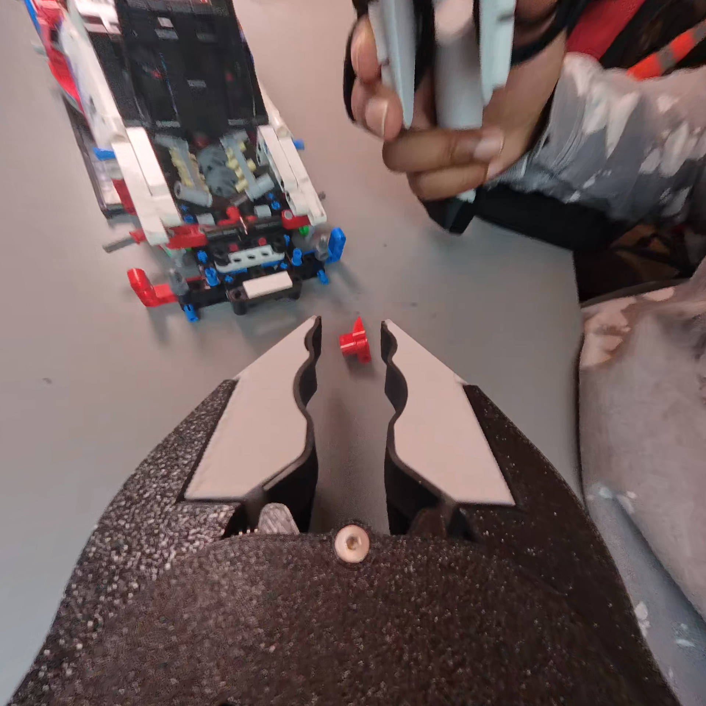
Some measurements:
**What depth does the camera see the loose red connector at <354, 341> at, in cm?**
17 centimetres

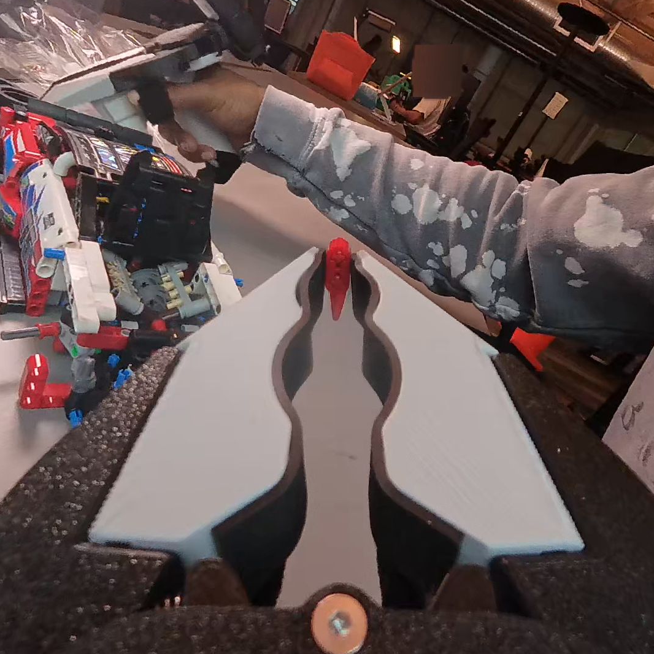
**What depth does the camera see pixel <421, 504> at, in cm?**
7 centimetres

